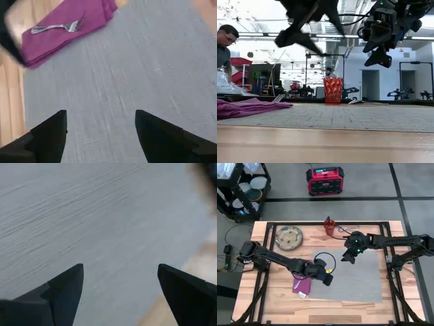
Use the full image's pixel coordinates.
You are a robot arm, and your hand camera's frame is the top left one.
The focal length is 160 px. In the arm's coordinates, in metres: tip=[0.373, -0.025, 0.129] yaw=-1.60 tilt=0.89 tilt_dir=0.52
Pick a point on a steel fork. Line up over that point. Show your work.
Steel fork: at (56, 27)
Going straight down, the gripper lands at: (148, 134)
Error right in the picture: about -0.167 m
Error up in the picture: about 0.239 m
Picture right, in the arm's axes = (cos(yaw), sin(yaw)) = (cos(-1.60), sin(-1.60)) = (-0.029, -1.000)
Picture up, in the arm's axes = (-sin(yaw), cos(yaw)) = (1.000, -0.029)
Move = error right * picture right + error up * picture up = -0.167 * (-0.029, -1.000) + 0.239 * (1.000, -0.029) = (0.244, 0.160) m
Goal = tip + move = (0.373, -0.025) + (0.244, 0.160) = (0.617, 0.135) m
Length of the move = sqrt(0.244^2 + 0.160^2) = 0.292 m
Lined up before the move (within 0.02 m)? 0.292 >= 0.02, so no
